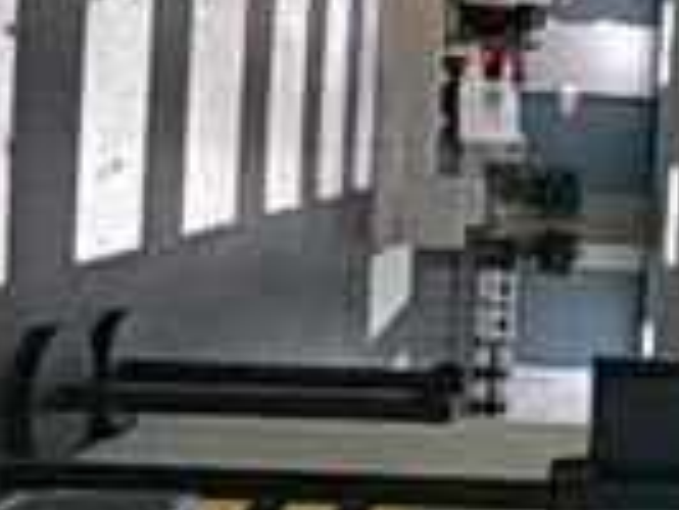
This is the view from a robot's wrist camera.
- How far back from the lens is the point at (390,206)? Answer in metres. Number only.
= 6.381
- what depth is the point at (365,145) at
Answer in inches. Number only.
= 235.2
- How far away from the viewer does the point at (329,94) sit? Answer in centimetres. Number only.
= 498.5
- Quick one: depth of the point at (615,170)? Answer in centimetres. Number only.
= 940.1
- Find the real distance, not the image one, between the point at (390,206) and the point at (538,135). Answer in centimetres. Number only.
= 349.3
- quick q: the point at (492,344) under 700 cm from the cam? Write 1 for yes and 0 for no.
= 0
